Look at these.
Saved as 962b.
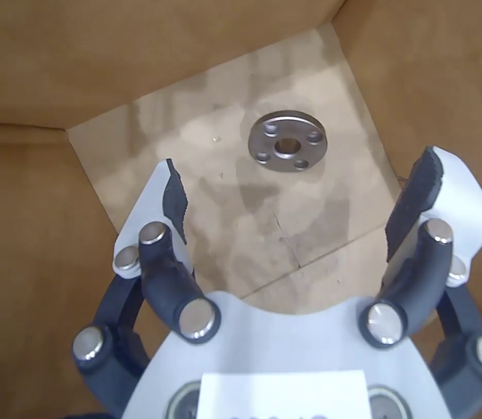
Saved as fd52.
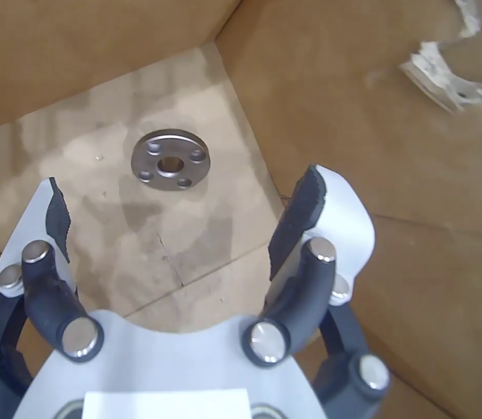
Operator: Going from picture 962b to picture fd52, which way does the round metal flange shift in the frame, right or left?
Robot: Left.
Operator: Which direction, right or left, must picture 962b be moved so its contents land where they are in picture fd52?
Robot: Left.
